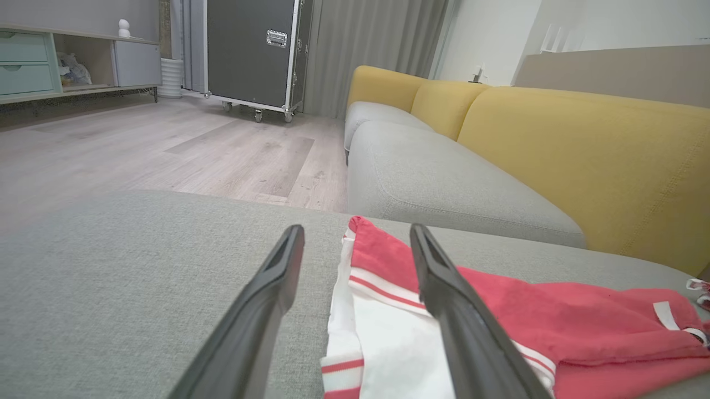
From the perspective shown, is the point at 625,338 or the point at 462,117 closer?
the point at 625,338

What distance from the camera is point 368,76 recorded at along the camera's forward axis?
2.53 m

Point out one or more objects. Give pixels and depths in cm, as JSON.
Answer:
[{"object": "black wheeled case", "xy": [249, 50], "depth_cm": 214.8}, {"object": "garment", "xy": [554, 315], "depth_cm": 22.5}]

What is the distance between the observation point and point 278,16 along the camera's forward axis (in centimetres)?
205.9

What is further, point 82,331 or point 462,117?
point 462,117

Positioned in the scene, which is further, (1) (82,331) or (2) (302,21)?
(2) (302,21)

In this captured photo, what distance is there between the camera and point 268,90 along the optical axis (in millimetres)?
2297

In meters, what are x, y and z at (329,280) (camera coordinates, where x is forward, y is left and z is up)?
(0.249, 0.023, -0.063)

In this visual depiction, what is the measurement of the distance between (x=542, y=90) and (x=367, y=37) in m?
2.63

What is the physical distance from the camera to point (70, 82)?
1658 mm

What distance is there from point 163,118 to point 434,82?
2102mm

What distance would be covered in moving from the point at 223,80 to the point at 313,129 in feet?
2.80

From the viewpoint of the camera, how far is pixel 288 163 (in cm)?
162.7

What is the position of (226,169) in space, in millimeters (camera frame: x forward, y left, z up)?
(1364, 647, 213)

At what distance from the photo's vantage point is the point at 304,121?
9.476 ft

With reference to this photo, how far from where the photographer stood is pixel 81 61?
69.81 inches

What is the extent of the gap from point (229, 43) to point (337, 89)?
57.42 inches

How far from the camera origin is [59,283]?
0.644 feet
